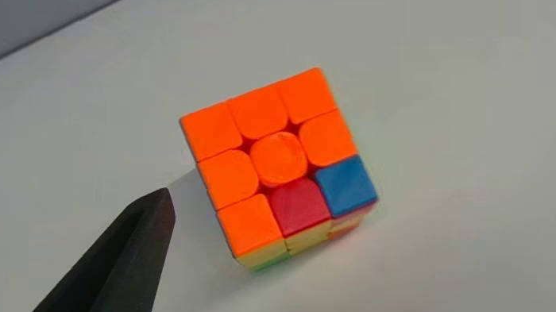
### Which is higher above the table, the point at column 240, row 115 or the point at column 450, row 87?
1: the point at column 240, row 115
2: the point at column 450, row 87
1

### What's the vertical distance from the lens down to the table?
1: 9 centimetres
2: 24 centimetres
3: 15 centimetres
2

